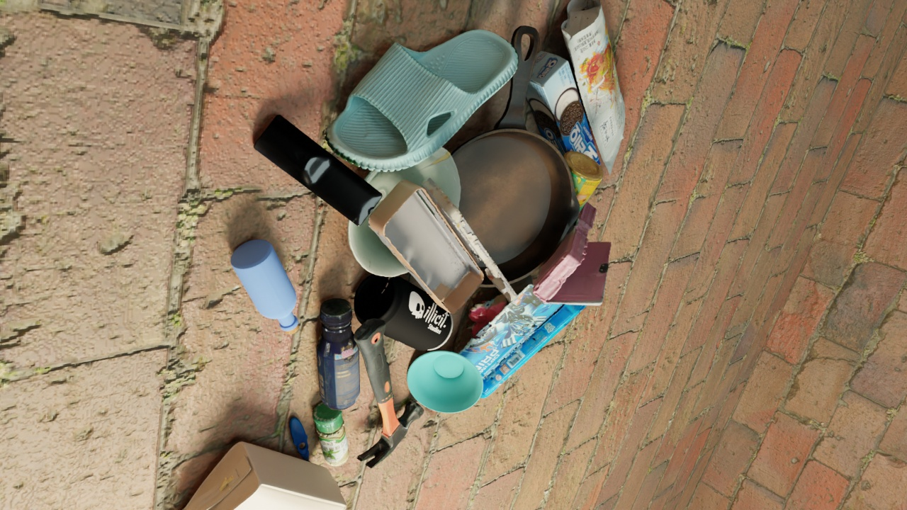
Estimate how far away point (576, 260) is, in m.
0.990
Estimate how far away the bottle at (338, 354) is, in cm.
86.4
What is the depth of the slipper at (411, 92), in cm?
74.2
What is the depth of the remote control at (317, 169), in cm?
69.6
